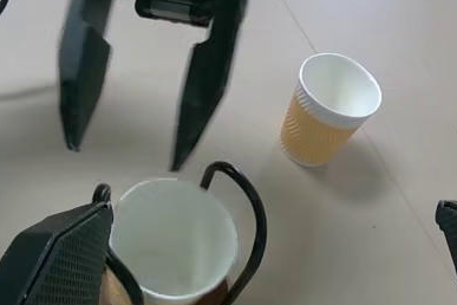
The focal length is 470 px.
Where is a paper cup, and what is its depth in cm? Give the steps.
Pixel: (337, 96)
Edges: (283, 147), (359, 65)
Size in the image = √((359 - 283)² + (147 - 65)²) = 112 px
Actual size ≈ 9.9 cm
Distance from the camera = focal length · actual size / size in the image = 470 · 9.9 / 112 = 41.5 cm
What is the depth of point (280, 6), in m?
0.569
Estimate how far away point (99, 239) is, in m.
0.095
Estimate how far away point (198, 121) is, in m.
0.197
